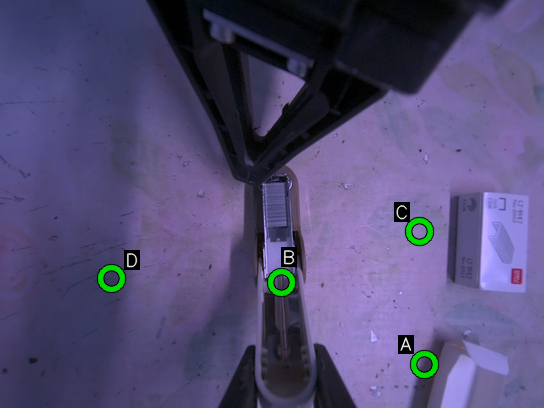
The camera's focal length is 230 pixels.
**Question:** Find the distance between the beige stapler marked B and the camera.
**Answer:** ~11.1 cm

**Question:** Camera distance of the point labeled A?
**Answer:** ~13.4 cm

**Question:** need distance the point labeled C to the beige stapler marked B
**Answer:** ~9.9 cm

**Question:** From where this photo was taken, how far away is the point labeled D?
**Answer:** ~13.9 cm

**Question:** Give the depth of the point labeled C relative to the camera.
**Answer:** ~14.3 cm

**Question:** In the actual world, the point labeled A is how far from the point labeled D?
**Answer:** ~20.1 cm

